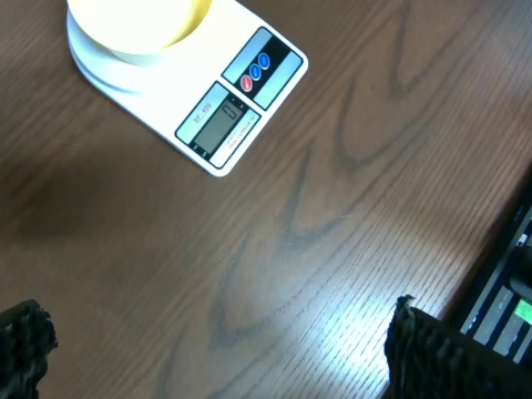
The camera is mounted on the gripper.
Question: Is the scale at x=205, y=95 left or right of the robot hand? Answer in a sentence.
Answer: The lateral correction needed for the scale at x=205, y=95 is to the left.

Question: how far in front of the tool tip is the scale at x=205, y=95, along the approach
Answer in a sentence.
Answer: Measured along the approach axis, the fingertips are short of the scale at x=205, y=95 by 280 mm.

